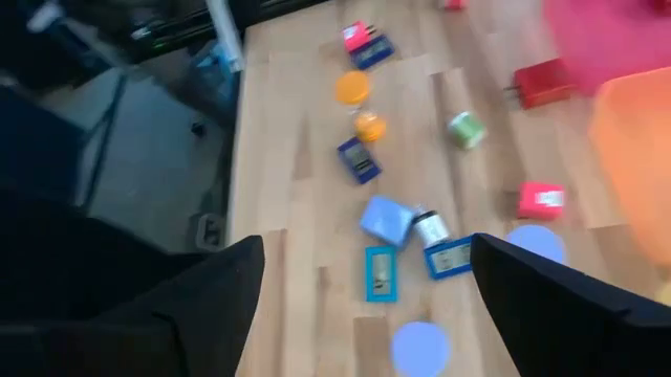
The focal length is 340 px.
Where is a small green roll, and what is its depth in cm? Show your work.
Location: (464, 129)
Edge pixels: (455, 116), (478, 143)
Size in pixels = sqrt((478 - 455)^2 + (143 - 116)^2) = 35 px
Real size: about 4.2 cm
Distance = focal length * real size / size in pixels = 340 * 4.2 / 35 = 40.8 cm
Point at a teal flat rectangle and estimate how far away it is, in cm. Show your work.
Location: (381, 274)
Edge pixels: (379, 245), (381, 302)
Size in pixels = sqrt((381 - 379)^2 + (302 - 245)^2) = 57 px
Real size: about 6.4 cm
Distance = focal length * real size / size in pixels = 340 * 6.4 / 57 = 38.2 cm
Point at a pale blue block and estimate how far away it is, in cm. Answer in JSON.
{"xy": [387, 220], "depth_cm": 39.9}
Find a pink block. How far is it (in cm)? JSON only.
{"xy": [541, 198], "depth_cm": 34.9}
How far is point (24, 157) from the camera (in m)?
1.741
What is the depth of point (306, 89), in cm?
55.1
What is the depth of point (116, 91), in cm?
221.3
